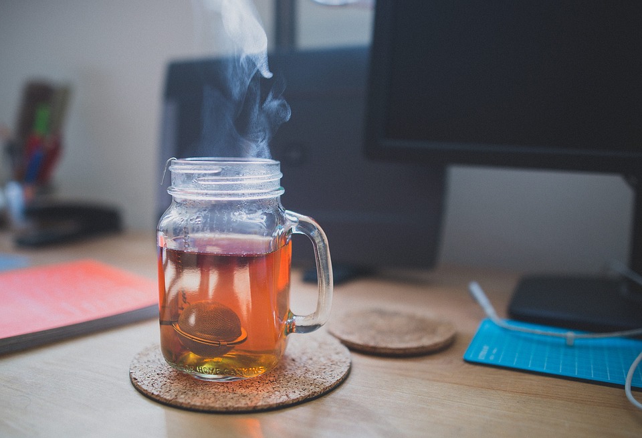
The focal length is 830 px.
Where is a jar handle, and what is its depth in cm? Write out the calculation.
Location: (322, 273)
Endpoints: (311, 218), (317, 327)
Size in the image = √((317 - 311)² + (327 - 218)²) = 109 px
Physical size ≈ 7.1 cm
Depth = focal length × physical size / size in the image = 830 × 7.1 / 109 = 54.1 cm
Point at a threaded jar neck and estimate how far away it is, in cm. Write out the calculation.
Location: (225, 178)
Endpoints: (172, 177), (279, 178)
Size in the image = √((279 - 172)² + (178 - 177)²) = 107 px
Physical size ≈ 6.7 cm
Depth = focal length × physical size / size in the image = 830 × 6.7 / 107 = 52.0 cm
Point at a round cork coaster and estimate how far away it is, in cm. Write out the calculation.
Location: (255, 393)
Endpoints: (137, 389), (348, 369)
Size in the image = √((348 - 137)² + (389 - 369)²) = 212 px
Physical size ≈ 12.9 cm
Depth = focal length × physical size / size in the image = 830 × 12.9 / 212 = 50.5 cm
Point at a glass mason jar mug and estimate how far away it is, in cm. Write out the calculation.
Location: (231, 268)
Endpoints: (231, 160), (231, 378)
Size in the image = 378 - 160 = 218 px
Physical size ≈ 13.6 cm
Depth = focal length × physical size / size in the image = 830 × 13.6 / 218 = 51.8 cm
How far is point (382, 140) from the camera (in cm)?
72.8
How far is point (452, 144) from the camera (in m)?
0.70
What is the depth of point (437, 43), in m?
0.70
